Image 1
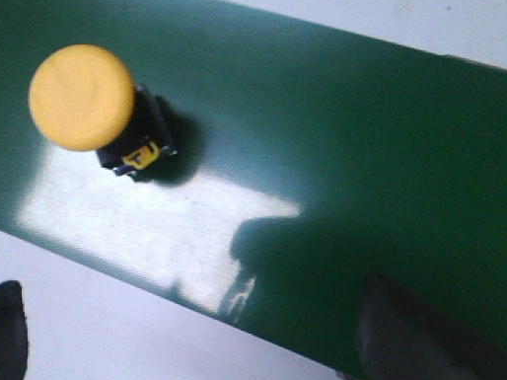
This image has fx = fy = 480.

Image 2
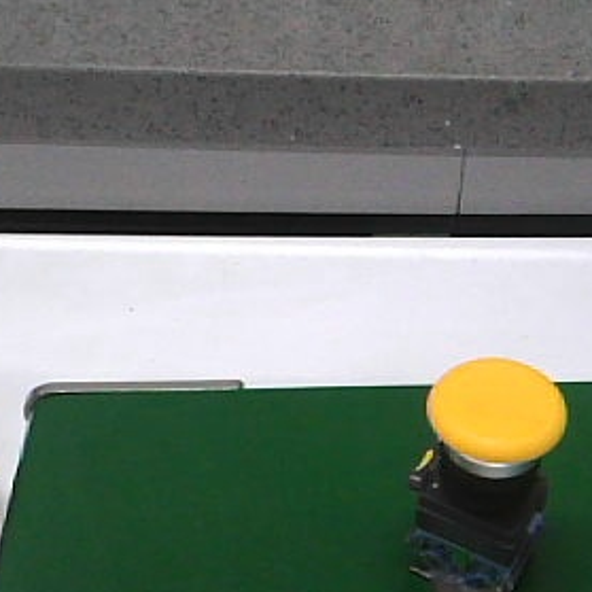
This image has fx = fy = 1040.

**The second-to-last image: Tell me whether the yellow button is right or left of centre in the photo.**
Left.

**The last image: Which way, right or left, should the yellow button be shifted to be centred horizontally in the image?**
Left.

